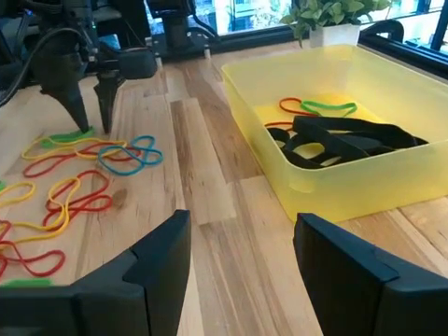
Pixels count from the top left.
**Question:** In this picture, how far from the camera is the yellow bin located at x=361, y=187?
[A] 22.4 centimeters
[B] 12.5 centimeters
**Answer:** A

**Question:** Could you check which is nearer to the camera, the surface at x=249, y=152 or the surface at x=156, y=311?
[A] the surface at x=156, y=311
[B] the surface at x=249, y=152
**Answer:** A

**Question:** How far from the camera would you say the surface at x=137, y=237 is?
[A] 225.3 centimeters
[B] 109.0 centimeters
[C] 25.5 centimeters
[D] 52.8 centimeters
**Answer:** C

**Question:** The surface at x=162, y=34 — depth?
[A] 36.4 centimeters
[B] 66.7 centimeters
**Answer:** B

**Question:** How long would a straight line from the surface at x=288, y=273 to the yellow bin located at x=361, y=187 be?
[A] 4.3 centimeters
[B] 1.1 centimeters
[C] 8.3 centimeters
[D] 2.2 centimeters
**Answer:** C

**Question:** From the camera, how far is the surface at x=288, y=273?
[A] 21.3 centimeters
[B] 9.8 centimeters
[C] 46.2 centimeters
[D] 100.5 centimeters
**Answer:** A

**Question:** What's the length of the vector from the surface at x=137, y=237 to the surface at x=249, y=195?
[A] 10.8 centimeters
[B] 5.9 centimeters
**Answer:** A

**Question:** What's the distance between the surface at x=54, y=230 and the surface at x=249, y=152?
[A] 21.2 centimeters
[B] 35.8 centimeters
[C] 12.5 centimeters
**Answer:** A

